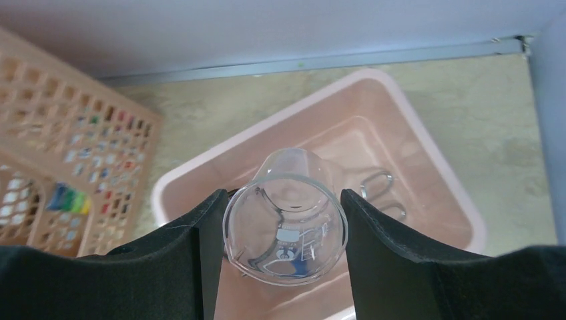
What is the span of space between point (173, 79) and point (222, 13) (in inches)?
7.14

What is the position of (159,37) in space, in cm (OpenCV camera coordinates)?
(-18.4, -18.2, 41.1)

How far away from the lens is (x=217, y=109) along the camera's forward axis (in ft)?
1.568

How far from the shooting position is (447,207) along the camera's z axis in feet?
1.040

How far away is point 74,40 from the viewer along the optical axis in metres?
0.410

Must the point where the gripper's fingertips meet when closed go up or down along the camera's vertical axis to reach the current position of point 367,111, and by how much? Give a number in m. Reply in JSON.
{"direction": "up", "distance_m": 0.086}

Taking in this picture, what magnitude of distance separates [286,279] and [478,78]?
0.449 meters

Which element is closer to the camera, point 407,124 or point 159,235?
point 159,235

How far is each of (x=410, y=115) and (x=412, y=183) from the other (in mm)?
124

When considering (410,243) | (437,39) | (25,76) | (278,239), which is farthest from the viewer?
(437,39)

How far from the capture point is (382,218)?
0.102m

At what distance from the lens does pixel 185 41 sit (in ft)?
1.388

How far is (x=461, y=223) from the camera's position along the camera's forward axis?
0.294 meters

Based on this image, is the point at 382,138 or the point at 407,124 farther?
the point at 382,138

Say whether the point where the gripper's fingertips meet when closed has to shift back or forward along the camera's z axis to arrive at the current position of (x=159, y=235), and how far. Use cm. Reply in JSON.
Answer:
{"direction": "back", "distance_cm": 6.3}

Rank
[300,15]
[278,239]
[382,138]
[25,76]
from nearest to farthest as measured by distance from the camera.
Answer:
[278,239] < [25,76] < [300,15] < [382,138]

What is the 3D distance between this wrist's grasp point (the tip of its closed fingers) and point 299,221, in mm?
15

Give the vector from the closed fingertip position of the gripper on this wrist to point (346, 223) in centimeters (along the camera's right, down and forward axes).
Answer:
(2.8, 1.1, -1.9)

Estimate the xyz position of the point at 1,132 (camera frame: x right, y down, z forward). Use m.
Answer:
(-0.260, -0.030, 0.260)

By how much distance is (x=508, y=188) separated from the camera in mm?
398

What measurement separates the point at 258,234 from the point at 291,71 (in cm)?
37.9

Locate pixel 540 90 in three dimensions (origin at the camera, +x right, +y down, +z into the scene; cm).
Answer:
(37.3, -11.0, 42.3)

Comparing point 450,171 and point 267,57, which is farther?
point 267,57

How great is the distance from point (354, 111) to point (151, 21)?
29.1 centimetres

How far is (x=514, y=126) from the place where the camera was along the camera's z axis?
41.0 cm

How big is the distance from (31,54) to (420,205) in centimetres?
46.3

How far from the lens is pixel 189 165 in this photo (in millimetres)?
314
